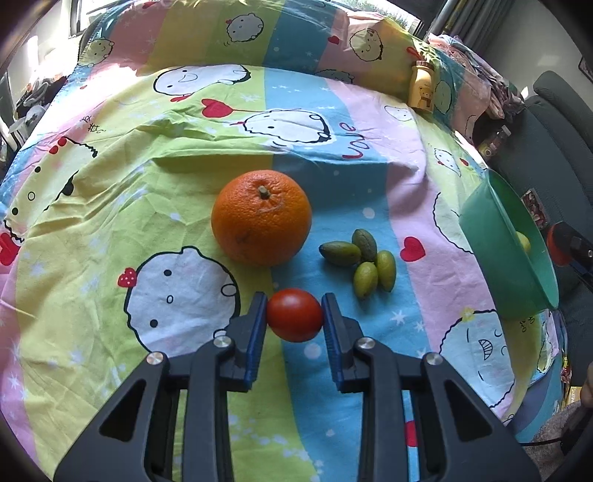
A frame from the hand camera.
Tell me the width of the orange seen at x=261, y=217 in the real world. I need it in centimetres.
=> 6.1 centimetres
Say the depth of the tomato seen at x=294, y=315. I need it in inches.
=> 4.1 inches
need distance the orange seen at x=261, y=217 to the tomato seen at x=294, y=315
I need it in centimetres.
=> 5.5 centimetres
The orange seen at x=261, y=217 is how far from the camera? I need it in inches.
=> 4.8 inches
